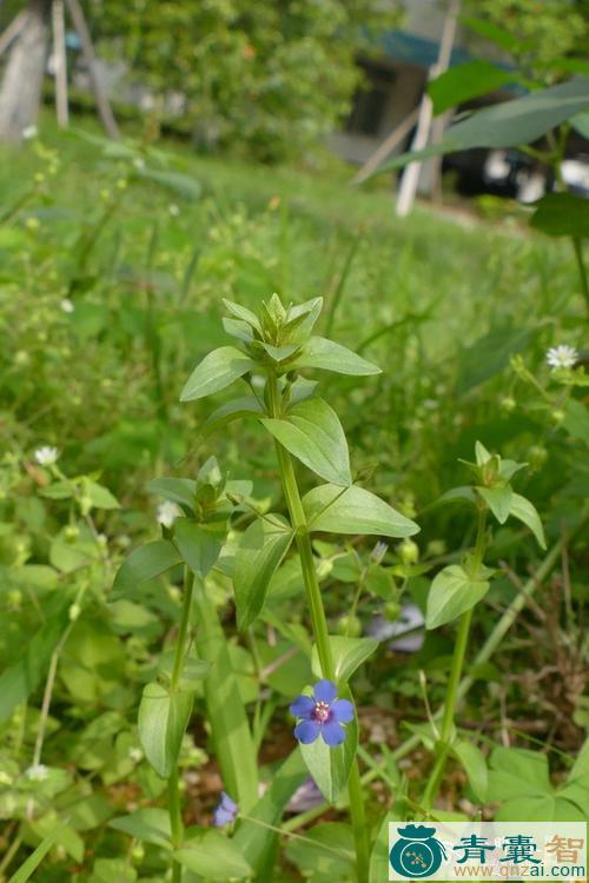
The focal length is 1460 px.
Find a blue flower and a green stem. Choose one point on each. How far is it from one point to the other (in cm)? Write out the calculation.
Blue flower: at (322, 715), depth ≈ 25.0 cm
Green stem: at (455, 676), depth ≈ 28.0 cm
Offset across the image ≈ 2.6 cm
Depth offset = 28.0 - 25.0 = 3.0 cm
Total distance = sqrt(offset across the image^2 + depth offset^2) = sqrt(2.6^2 + 3.0^2) = 4.0 cm
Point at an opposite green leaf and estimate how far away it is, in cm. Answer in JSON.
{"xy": [258, 564], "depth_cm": 24.8}
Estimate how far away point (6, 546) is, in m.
0.378
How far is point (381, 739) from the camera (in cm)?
35.8
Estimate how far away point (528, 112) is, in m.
0.353
